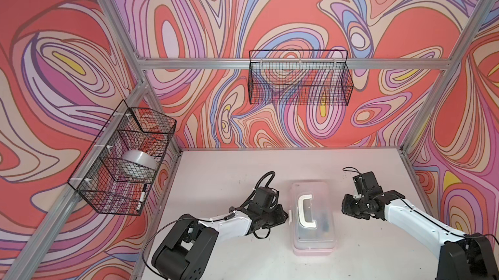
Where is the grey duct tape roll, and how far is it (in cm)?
(143, 158), 75.1 cm
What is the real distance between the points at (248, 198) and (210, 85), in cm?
55.1
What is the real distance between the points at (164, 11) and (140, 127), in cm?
41.1
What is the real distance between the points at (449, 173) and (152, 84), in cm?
126.4
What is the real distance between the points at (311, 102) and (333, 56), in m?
0.216
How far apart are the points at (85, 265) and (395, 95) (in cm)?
129.2
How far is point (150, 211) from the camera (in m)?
1.021
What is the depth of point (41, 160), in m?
0.555
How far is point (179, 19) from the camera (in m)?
0.825
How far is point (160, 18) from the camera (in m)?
0.823
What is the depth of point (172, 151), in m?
1.236
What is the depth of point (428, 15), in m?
0.824
